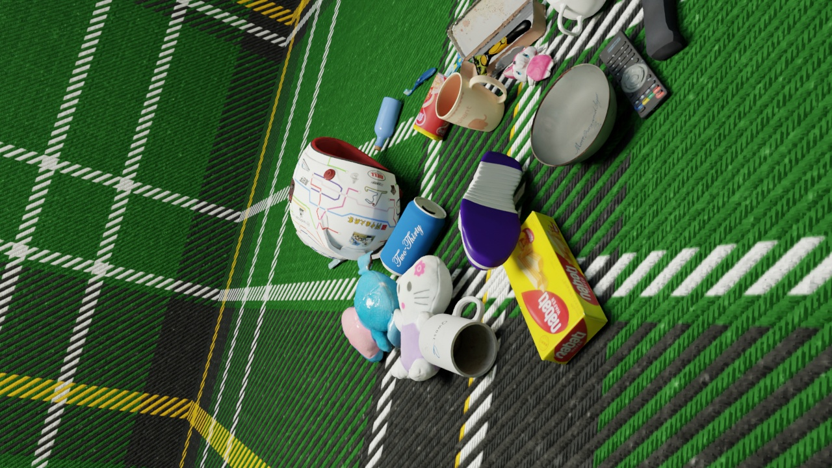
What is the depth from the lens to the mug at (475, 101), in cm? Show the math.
Opposite edges: (438, 94), (504, 107)
True size across the line of sight: about 12.0 cm
Size in pixels = sqrt((504 - 438)^2 + (107 - 94)^2) = 67 px
Focal length: about 600 px
Distance = focal length * true size / size in pixels = 600 * 12.0 / 67 = 107.5 cm
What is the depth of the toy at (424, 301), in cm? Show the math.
Opposite edges: (427, 255), (416, 381)
True size across the line of sight: about 21.7 cm
Size in pixels = sqrt((427 - 416)^2 + (381 - 255)^2) = 126 px
Distance = focal length * true size / size in pixels = 600 * 21.7 / 126 = 103.3 cm
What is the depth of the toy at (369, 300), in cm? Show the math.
Opposite edges: (368, 252), (373, 362)
True size across the line of sight: about 21.8 cm
Size in pixels = sqrt((373 - 368)^2 + (362 - 252)^2) = 110 px
Distance = focal length * true size / size in pixels = 600 * 21.8 / 110 = 118.9 cm
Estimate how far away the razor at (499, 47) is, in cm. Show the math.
Opposite edges: (528, 20), (476, 73)
True size across the line of sight: about 13.1 cm
Size in pixels = sqrt((528 - 476)^2 + (73 - 20)^2) = 74 px
Distance = focal length * true size / size in pixels = 600 * 13.1 / 74 = 106.2 cm
